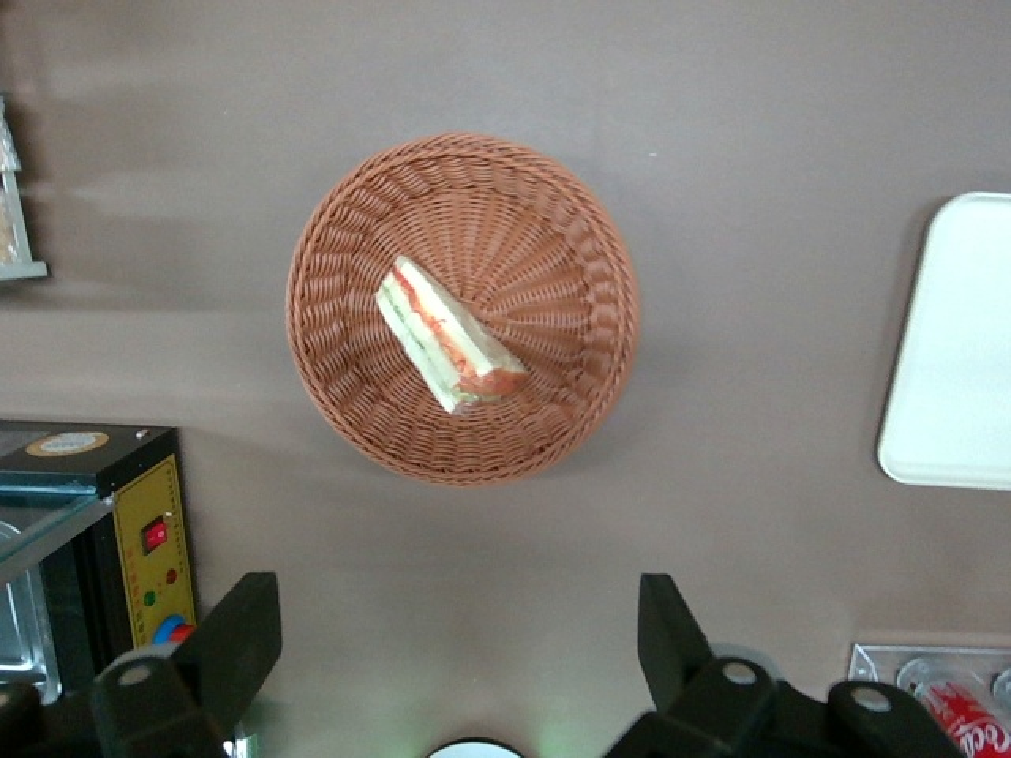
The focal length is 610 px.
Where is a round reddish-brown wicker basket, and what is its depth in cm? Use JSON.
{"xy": [553, 237], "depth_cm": 53.0}
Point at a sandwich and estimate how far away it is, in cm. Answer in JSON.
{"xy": [447, 335], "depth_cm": 46.9}
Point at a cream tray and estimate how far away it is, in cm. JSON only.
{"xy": [964, 348], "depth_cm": 55.3}
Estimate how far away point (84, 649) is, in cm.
49.7
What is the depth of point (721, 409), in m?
0.578
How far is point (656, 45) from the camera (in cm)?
49.9
